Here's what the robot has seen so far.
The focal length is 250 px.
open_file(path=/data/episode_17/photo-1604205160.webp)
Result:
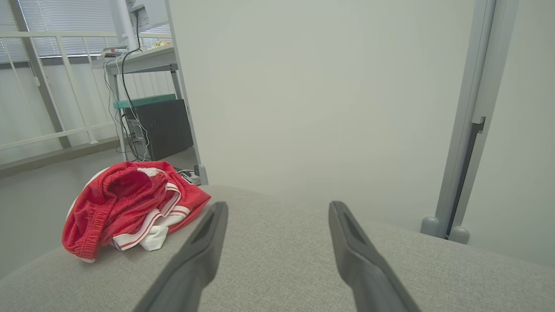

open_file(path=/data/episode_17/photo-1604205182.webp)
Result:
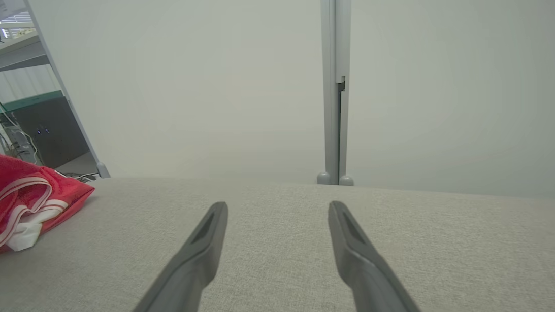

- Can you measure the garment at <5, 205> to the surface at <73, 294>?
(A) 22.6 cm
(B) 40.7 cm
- A
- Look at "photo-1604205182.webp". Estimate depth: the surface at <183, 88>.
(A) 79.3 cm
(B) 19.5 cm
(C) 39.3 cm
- A
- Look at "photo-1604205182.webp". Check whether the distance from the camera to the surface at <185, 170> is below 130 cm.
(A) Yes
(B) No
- A
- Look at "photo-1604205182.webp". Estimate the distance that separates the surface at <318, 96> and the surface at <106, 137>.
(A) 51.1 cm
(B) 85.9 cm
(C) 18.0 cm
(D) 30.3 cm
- B
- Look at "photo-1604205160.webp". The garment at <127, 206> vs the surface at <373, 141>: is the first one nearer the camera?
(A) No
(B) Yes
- B
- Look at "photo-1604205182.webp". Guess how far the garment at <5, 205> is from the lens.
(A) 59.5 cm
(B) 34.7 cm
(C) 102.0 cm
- B
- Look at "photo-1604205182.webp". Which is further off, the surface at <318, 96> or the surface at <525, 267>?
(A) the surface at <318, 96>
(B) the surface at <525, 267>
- A
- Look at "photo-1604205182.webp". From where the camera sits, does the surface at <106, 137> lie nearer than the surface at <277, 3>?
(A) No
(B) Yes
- A
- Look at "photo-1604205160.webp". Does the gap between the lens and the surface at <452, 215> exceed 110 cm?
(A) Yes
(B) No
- B
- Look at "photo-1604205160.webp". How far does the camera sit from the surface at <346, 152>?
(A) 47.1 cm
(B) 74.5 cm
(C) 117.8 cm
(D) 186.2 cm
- B
